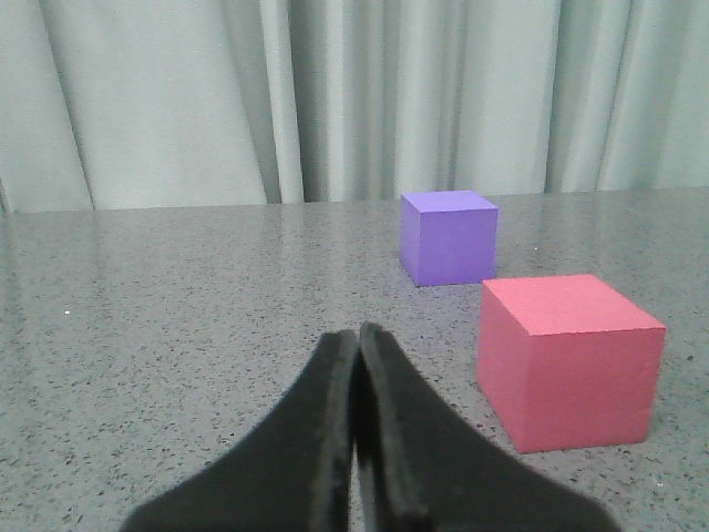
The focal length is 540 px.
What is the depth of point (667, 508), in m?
0.211
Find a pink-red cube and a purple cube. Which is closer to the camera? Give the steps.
Pink-red cube: pixel (569, 351), depth ≈ 22.7 cm
Purple cube: pixel (449, 227), depth ≈ 40.1 cm
Comparison: 22.7 < 40.1
Closer: pink-red cube
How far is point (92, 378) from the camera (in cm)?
30.1
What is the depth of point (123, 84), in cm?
59.7
